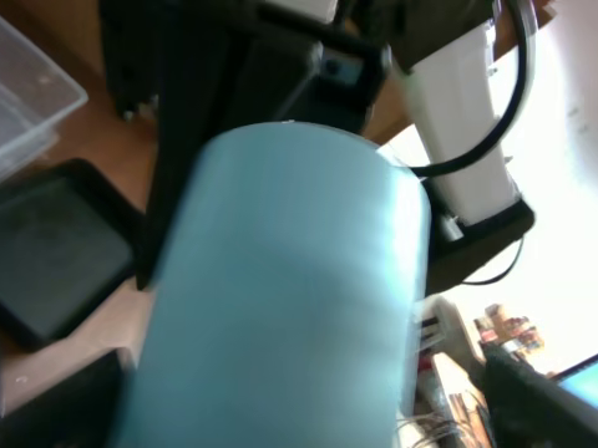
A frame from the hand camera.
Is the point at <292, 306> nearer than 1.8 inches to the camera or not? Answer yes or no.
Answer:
no
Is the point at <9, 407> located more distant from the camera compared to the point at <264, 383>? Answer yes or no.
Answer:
yes
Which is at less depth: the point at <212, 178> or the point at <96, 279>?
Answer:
the point at <212, 178>
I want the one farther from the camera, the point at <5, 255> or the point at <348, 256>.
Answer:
the point at <5, 255>
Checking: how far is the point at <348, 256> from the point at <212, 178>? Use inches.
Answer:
approx. 1.5 inches
